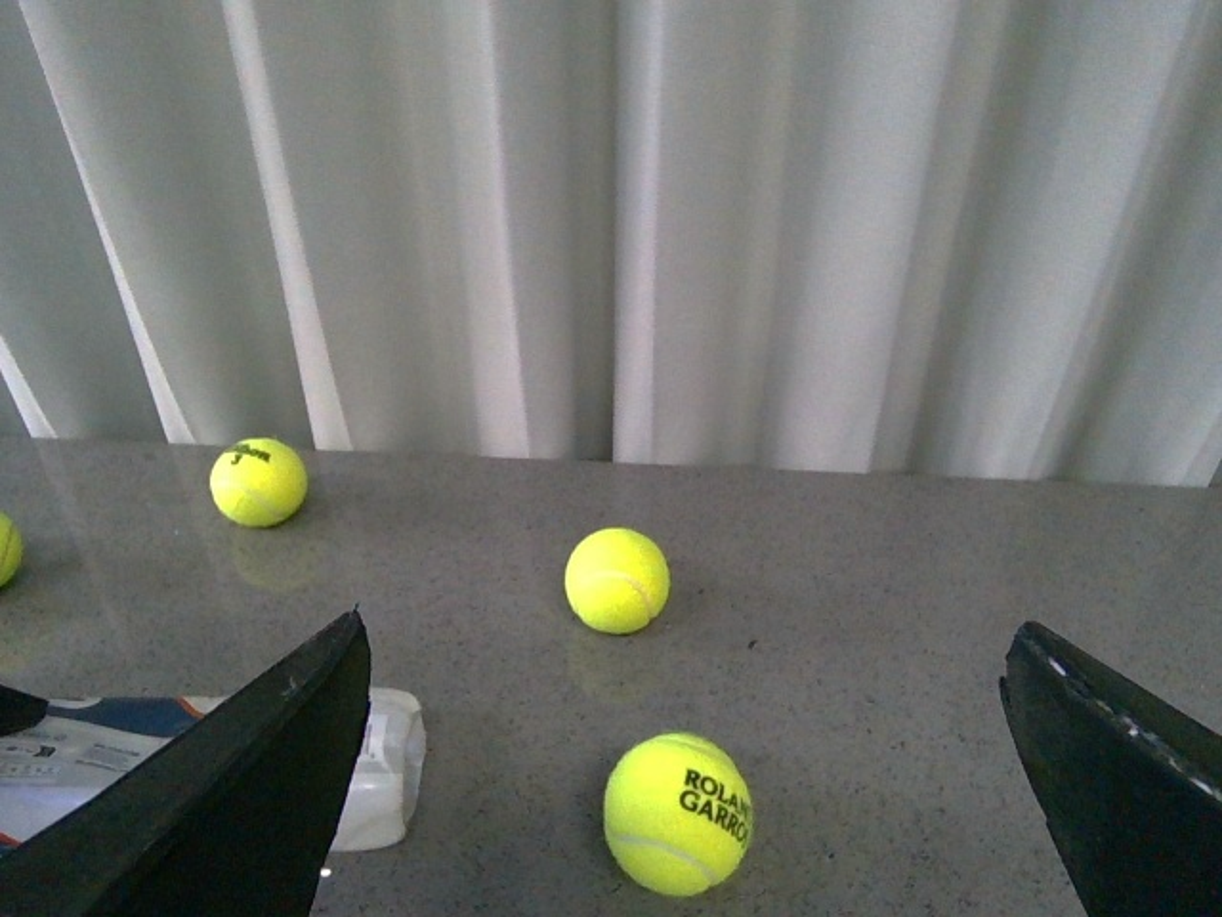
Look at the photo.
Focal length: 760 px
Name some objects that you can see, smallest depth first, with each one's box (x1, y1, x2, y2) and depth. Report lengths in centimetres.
yellow tennis ball: [603, 734, 754, 896], 31.6 cm
yellow tennis ball: [565, 527, 670, 634], 46.9 cm
yellow tennis ball: [0, 512, 23, 586], 53.5 cm
yellow tennis ball: [210, 437, 307, 527], 57.4 cm

